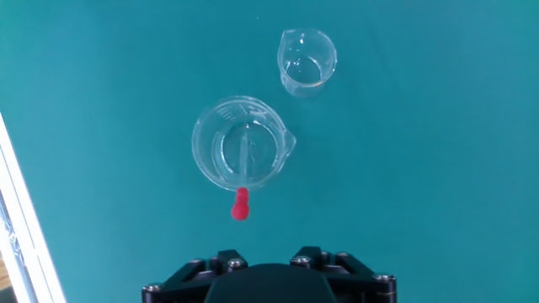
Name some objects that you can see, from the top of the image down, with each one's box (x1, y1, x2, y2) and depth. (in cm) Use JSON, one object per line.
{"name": "small glass beaker", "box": [278, 29, 337, 97], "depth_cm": 45.3}
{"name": "small glass beaker", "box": [192, 96, 296, 190], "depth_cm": 45.7}
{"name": "red-bulb dropper", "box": [232, 188, 249, 221], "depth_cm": 30.4}

